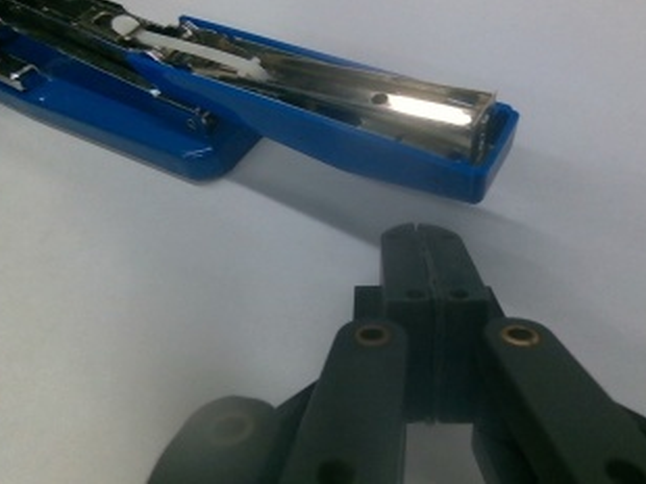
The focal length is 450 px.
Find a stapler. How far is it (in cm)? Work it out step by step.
Position in the image: (174, 92)
Edge pixels: (195, 179), (233, 29)
Apparent span = sqrt((233 - 195)^2 + (179 - 29)^2) = 155 px
Real span: about 4.7 cm
Distance = focal length * real span / apparent span = 450 * 4.7 / 155 = 13.6 cm
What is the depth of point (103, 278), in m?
0.13
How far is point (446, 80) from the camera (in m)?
0.17
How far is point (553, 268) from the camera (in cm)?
12.4
